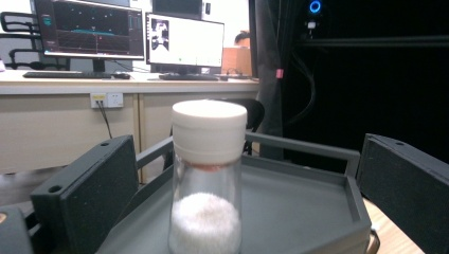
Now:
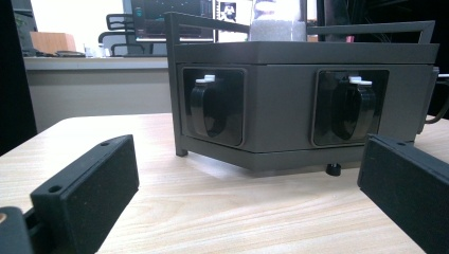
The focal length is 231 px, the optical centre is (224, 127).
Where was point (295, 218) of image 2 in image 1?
out of view
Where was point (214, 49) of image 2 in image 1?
out of view
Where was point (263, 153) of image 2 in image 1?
out of view
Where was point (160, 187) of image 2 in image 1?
out of view
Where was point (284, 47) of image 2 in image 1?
out of view
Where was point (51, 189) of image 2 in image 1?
on the gripper
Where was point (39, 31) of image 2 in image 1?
out of view
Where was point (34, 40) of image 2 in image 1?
out of view
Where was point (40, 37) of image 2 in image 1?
out of view
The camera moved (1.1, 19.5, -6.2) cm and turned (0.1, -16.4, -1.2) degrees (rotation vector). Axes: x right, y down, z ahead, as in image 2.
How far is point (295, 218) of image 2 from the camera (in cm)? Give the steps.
Same point in image 1: out of view, so can't triangulate
Estimated depth ≈ 12.1 cm
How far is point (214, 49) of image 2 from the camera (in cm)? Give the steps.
Same point in image 1: out of view, so can't triangulate
Estimated depth ≈ 15.1 cm
